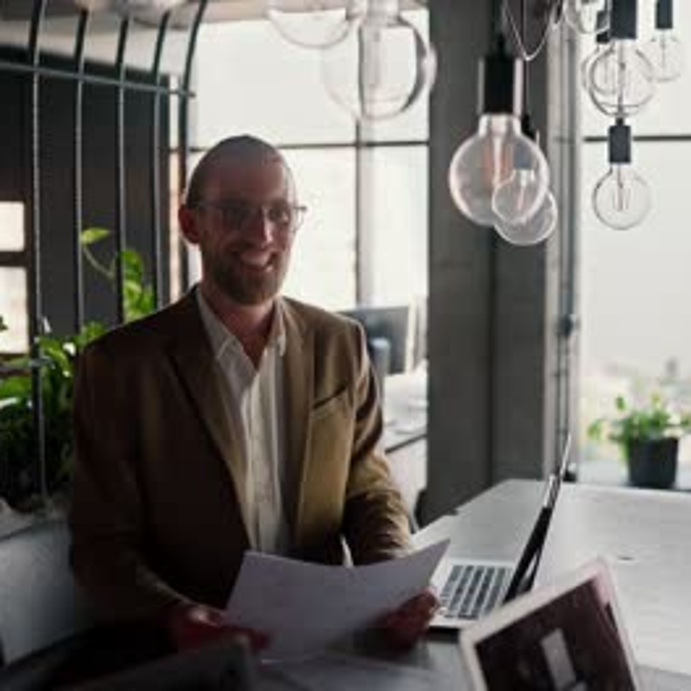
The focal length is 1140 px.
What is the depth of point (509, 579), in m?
2.064
